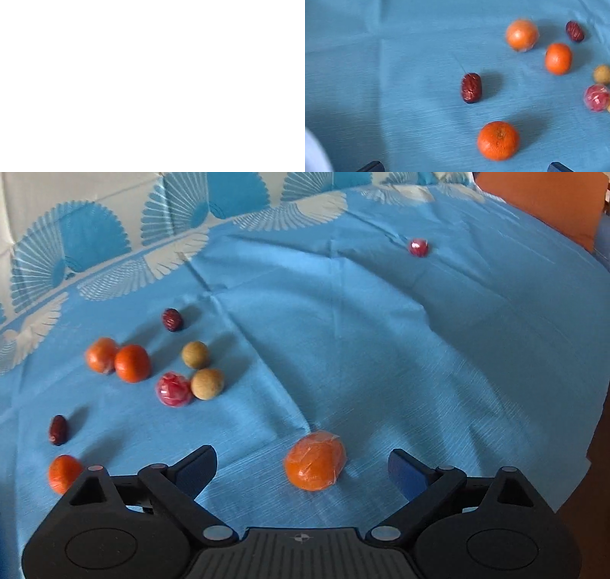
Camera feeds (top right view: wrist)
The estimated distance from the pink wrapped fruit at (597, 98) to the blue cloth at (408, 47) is 9 inches.
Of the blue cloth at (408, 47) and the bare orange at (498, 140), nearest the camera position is the bare orange.
